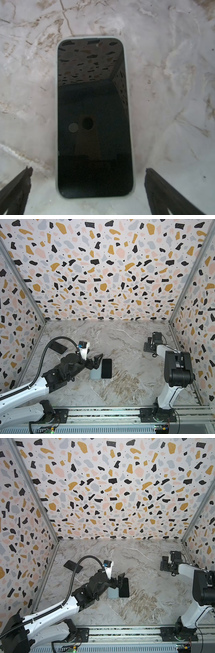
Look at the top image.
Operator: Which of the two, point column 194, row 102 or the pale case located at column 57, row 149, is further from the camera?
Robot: Point column 194, row 102
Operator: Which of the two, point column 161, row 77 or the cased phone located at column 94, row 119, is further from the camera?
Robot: Point column 161, row 77
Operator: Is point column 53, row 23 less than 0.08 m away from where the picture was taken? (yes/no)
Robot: No
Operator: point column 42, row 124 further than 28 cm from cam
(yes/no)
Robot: No
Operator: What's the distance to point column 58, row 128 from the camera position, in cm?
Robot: 11.2 cm
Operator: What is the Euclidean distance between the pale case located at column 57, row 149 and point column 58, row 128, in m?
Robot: 0.018 m
